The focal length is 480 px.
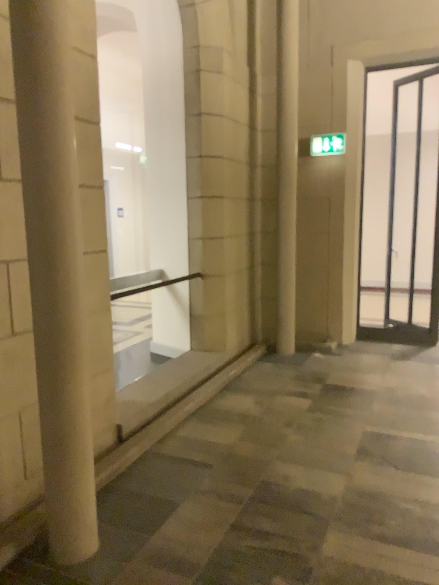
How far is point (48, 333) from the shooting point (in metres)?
2.01

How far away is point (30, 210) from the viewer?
77.5 inches

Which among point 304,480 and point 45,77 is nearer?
point 45,77

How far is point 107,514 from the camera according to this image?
2.46m

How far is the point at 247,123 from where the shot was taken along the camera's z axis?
16.4 ft

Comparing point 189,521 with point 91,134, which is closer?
point 189,521

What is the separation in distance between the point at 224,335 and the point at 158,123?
7.55 feet

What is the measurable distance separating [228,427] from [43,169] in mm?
2261

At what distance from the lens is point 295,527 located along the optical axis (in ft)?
7.62

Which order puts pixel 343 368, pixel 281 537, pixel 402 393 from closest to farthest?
1. pixel 281 537
2. pixel 402 393
3. pixel 343 368

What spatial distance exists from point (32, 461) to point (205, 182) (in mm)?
3068

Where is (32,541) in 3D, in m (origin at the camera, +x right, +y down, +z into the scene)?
(-0.87, 1.19, 2.23)

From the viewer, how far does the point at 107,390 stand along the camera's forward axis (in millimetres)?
3395

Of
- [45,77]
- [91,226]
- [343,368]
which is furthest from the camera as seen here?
[343,368]

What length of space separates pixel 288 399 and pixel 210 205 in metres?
2.06

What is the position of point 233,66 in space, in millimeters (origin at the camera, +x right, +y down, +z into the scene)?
(147, -2197, 4781)

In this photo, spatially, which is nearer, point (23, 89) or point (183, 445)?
point (23, 89)

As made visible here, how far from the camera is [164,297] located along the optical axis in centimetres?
485

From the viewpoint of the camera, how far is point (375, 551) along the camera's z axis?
216cm

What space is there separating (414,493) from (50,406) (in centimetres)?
196

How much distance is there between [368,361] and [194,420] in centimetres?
216

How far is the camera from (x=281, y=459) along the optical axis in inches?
117

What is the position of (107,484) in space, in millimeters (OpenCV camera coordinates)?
(-632, 1129, 2723)
